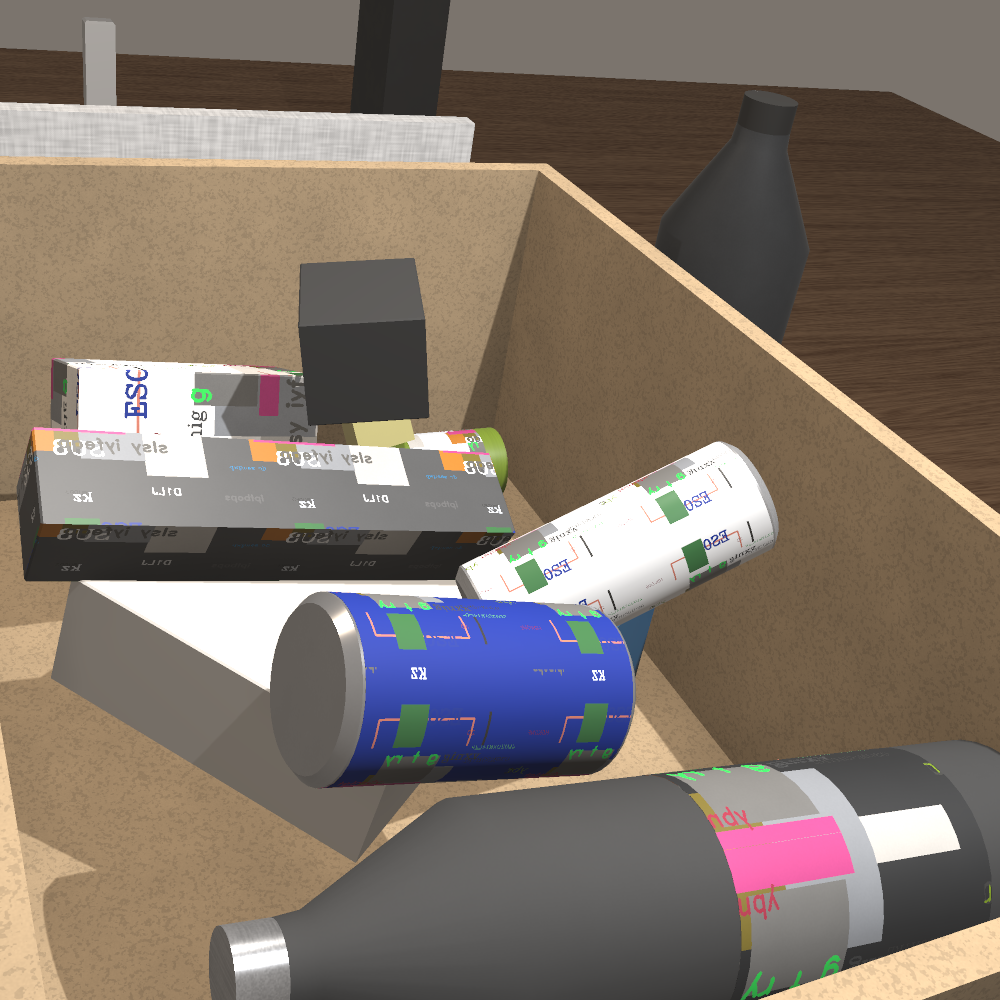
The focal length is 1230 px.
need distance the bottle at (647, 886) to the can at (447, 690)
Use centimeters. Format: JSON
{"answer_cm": 8.9}
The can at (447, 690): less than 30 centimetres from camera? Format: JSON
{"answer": false}
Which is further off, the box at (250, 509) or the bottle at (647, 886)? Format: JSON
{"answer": "box"}
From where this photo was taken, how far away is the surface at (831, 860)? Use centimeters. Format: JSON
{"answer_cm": 41.8}
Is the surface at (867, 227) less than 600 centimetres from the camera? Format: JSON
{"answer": true}
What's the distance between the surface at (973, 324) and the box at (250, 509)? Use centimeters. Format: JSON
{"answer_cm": 359.7}
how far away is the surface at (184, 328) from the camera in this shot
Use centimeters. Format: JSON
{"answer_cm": 76.3}
